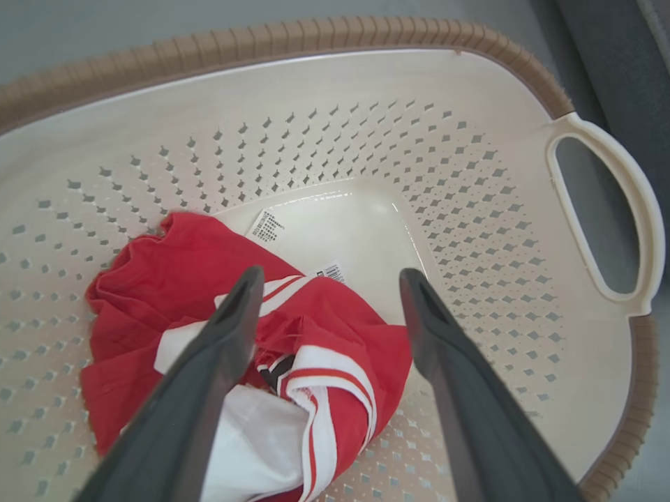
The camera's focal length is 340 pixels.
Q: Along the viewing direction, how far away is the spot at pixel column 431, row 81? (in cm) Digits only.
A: 20.7
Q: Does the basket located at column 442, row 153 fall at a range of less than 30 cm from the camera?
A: yes
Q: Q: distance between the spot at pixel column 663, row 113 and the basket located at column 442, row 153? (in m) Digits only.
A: 0.253
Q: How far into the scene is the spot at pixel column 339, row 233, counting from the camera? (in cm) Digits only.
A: 29.2
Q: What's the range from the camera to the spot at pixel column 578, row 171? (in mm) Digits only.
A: 414
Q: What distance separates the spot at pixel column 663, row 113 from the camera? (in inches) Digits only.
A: 12.3
